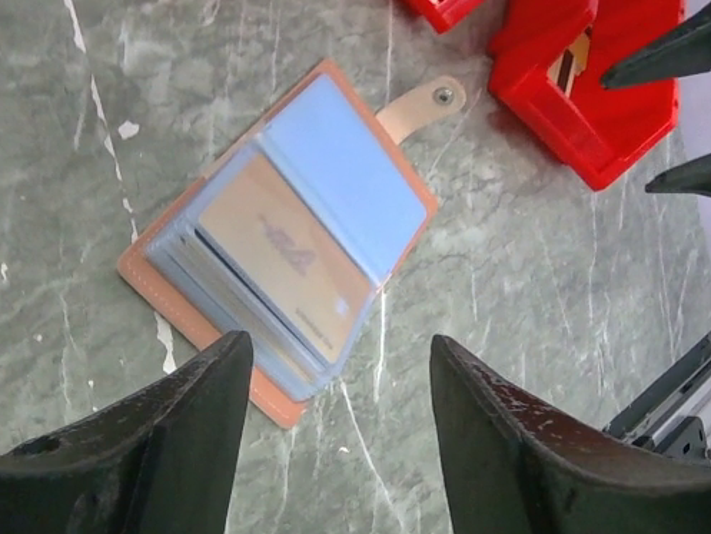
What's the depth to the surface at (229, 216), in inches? 8.9
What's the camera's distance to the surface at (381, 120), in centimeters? 31.5
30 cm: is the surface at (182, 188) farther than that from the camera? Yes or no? No
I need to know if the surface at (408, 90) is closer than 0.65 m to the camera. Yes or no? Yes
